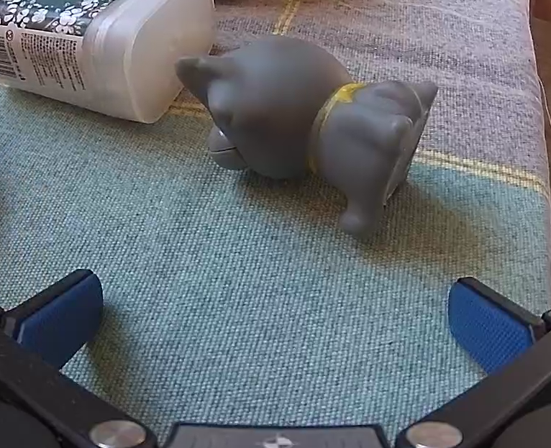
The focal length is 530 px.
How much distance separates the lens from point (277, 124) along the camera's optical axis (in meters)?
0.150

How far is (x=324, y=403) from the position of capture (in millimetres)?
138

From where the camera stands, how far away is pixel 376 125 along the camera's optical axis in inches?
5.61

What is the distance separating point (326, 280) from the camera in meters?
0.161

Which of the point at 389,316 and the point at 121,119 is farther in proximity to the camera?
the point at 121,119

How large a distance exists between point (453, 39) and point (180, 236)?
16.1 centimetres

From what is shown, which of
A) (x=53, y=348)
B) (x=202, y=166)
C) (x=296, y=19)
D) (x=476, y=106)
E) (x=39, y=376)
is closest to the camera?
(x=39, y=376)

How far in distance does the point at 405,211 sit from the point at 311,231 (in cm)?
3.3

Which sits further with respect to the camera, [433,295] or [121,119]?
[121,119]

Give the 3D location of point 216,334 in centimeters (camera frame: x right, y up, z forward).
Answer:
(-1.7, -3.2, 14.9)

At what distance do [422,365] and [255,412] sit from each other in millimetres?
48

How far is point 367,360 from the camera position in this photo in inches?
5.73

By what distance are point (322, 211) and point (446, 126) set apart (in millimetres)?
67

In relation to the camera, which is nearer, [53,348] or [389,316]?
[53,348]

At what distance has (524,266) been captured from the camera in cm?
16.3

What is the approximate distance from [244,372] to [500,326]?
0.069 meters

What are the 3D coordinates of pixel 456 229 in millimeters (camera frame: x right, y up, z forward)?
(60, -3, 172)

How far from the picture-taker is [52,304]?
0.354 feet

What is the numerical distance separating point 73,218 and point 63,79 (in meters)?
0.053

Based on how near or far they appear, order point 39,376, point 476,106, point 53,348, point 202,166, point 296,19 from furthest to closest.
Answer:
point 296,19 → point 476,106 → point 202,166 → point 53,348 → point 39,376

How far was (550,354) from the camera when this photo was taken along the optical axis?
76 mm

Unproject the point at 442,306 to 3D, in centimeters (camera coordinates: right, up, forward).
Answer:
(5.0, -2.6, 15.5)

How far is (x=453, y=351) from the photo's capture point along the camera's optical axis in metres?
0.147
